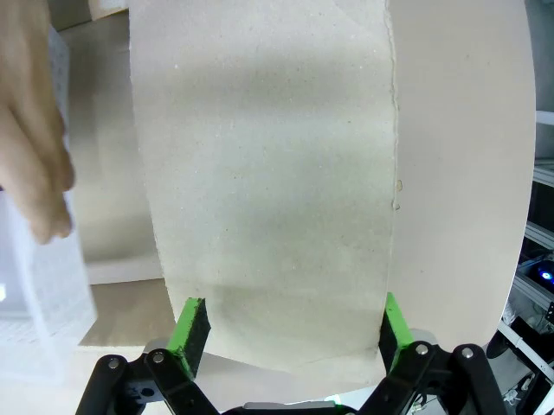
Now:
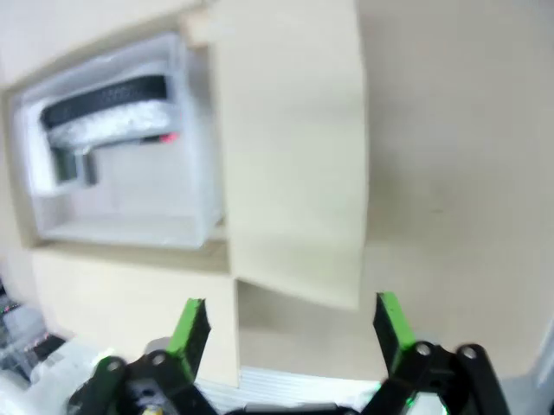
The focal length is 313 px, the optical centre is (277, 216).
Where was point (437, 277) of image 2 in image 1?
[401, 276]
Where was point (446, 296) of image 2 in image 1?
[411, 294]
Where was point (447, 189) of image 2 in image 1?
[407, 181]
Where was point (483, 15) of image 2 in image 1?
out of view
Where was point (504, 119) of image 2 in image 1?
[461, 97]
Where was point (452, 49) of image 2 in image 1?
[406, 20]
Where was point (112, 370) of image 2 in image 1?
on the gripper
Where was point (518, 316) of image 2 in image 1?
[480, 294]
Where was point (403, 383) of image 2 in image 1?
on the gripper
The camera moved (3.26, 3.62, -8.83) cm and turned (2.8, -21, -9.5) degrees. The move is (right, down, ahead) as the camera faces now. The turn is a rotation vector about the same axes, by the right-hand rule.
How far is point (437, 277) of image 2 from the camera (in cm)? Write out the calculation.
In image 1: (401, 276)
Lens distortion: too large to triangulate
Depth by eye ≈ 33.2 cm
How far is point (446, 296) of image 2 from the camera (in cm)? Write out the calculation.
In image 1: (411, 294)
Lens distortion: too large to triangulate
Depth by eye ≈ 33.4 cm
